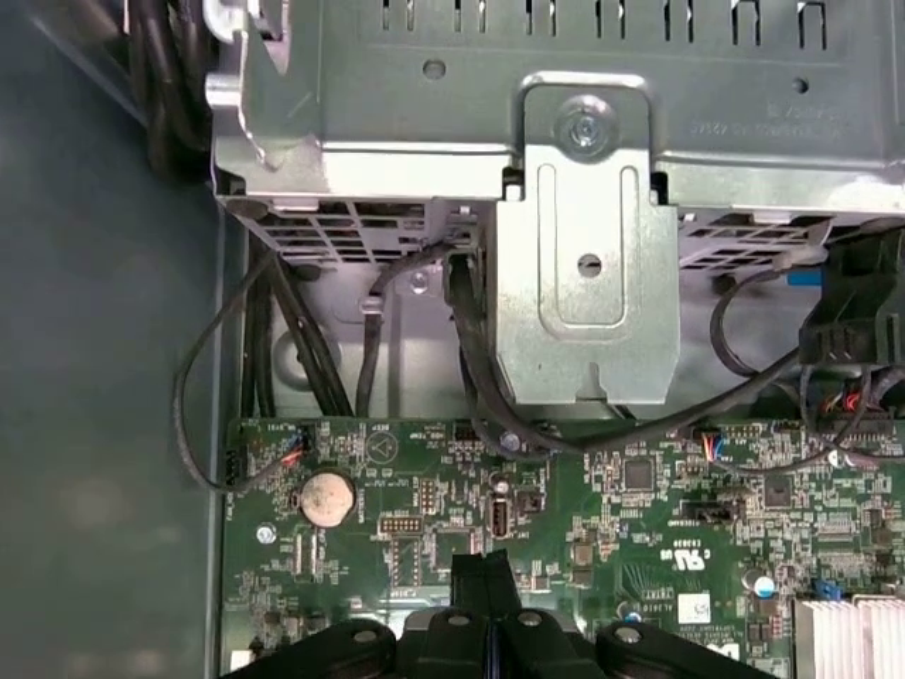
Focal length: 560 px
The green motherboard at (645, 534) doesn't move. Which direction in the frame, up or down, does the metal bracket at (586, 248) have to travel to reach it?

Down

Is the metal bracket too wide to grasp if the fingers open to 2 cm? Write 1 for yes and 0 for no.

1

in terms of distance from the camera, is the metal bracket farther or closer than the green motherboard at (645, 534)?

Closer

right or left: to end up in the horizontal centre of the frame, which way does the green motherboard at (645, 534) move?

Left

